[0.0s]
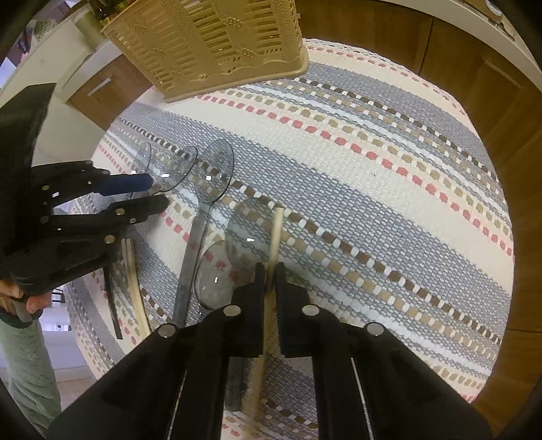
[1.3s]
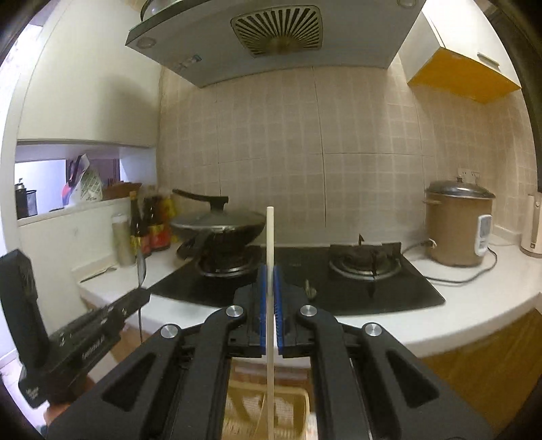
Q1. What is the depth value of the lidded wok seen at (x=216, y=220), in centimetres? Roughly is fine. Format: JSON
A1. {"value_cm": 53}

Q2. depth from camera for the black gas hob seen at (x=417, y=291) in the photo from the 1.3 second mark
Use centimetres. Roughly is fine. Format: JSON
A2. {"value_cm": 37}

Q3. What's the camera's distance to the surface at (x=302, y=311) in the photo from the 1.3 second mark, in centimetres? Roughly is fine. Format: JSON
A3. {"value_cm": 8}

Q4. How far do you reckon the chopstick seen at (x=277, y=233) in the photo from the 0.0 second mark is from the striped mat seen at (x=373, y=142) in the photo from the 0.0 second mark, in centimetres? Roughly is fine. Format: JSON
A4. {"value_cm": 10}

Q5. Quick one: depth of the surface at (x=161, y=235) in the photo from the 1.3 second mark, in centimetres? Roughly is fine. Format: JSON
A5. {"value_cm": 83}

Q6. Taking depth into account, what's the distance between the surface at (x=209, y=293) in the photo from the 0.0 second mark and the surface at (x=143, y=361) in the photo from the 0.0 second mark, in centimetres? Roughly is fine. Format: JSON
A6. {"value_cm": 9}

